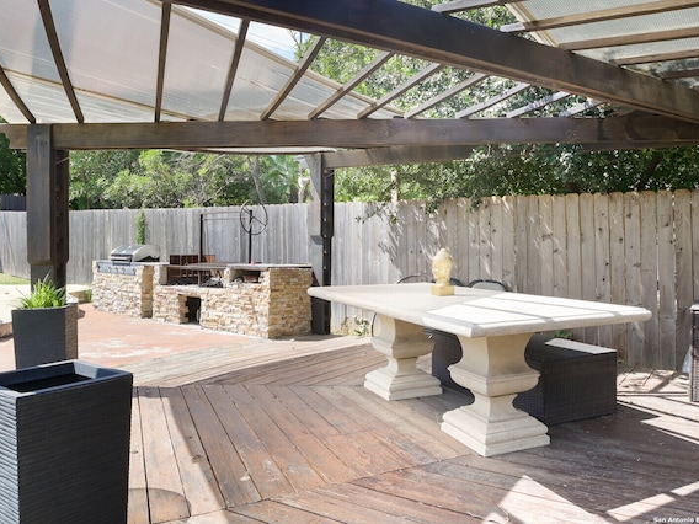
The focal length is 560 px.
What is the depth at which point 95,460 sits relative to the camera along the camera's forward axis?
6.36 ft

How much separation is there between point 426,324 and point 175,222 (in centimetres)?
986

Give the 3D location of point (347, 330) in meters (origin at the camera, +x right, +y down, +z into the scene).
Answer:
(-0.02, 0.93, 7.68)

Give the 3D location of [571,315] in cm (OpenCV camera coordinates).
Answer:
(111, 27, 279)

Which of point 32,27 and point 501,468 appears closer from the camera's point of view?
point 501,468

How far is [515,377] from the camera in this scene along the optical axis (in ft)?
9.94

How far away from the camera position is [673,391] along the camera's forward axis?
163 inches

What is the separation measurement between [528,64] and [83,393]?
2659mm

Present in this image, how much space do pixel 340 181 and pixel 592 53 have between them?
6003mm

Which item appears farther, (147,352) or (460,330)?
(147,352)

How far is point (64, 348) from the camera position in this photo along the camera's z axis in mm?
4187

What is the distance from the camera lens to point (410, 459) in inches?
114

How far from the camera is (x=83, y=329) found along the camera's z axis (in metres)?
8.95

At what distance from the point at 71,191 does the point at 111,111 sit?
13410 mm

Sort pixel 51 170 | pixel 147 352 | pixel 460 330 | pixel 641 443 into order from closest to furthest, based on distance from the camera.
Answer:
1. pixel 460 330
2. pixel 641 443
3. pixel 51 170
4. pixel 147 352

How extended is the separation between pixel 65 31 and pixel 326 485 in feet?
10.6

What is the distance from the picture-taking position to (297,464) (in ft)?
9.33

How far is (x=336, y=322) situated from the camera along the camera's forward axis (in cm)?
788

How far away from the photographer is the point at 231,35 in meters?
3.84

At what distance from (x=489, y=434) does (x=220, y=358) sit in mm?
3172

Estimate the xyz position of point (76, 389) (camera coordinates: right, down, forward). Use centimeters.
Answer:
(-89, 42, 188)

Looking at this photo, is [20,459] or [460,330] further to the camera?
[460,330]

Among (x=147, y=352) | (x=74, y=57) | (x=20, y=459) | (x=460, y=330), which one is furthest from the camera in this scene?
(x=147, y=352)
